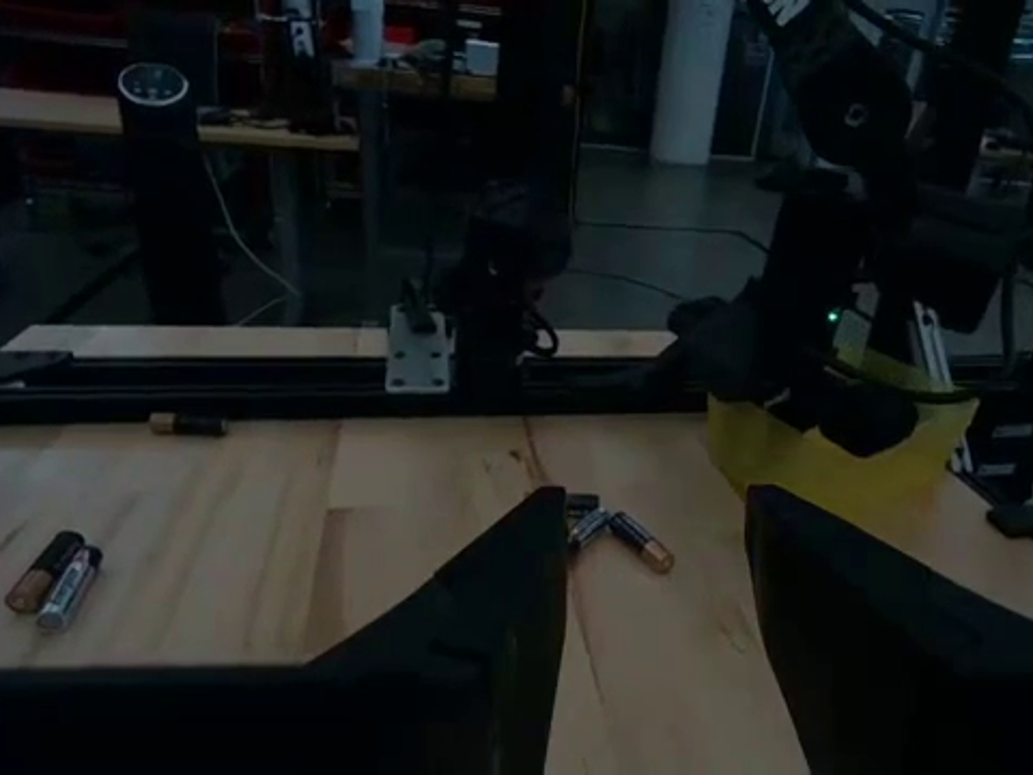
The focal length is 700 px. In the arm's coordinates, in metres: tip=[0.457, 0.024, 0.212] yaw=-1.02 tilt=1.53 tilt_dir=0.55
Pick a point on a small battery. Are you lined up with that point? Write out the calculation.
Small battery: at (63, 603)
Where the gripper would land if it went straight down: below the picture
Offset right in the picture ≈ -0.255 m
Offset up in the picture ≈ 0.174 m
Picture right, in the arm's axes = (cos(yaw), sin(yaw)) = (cos(-1.02), sin(-1.02)) = (0.523, -0.852)
Picture up, in the arm's axes = (-sin(yaw), cos(yaw)) = (0.852, 0.523)
Move = offset right * picture right + offset up * picture up = -0.255 * (0.523, -0.852) + 0.174 * (0.852, 0.523) = (0.015, 0.308) m
Goal = tip + move = (0.457, 0.024) + (0.015, 0.308) = (0.472, 0.332) m
Length of the move = sqrt(0.015^2 + 0.308^2) = 0.308 m
Lined up (within 0.02 m)? 0.308 >= 0.02, so no
